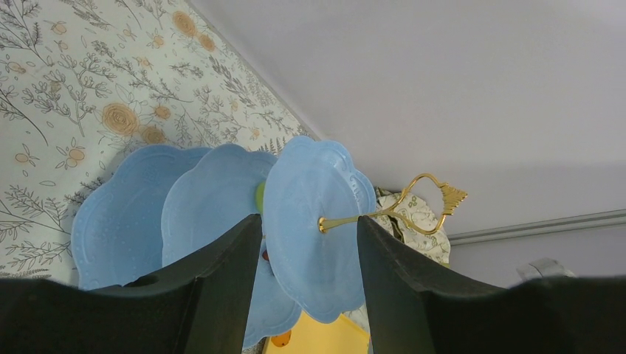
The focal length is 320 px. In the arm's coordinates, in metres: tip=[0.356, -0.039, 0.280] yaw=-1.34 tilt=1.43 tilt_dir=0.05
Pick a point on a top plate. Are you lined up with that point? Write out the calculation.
Top plate: at (316, 184)
Going straight down, the gripper lands at: (92, 276)
Gap right in the image ≈ 0.091 m
Gap up in the image ≈ 0.073 m
Image right, in the arm's axes = (cos(yaw), sin(yaw)) = (cos(-1.34), sin(-1.34)) = (0.229, -0.973)
Image up, in the arm's axes = (-sin(yaw), cos(yaw)) = (0.973, 0.229)
Move = gap right × image right + gap up × image up = 0.091 × (0.229, -0.973) + 0.073 × (0.973, 0.229) = (0.092, -0.072) m
Target = tip + move = (0.356, -0.039) + (0.092, -0.072) = (0.448, -0.111) m
Distance to move = √(0.092² + (-0.072)²) = 0.117 m
Lined up (within 0.02 m)? 0.117 ≥ 0.02, so no
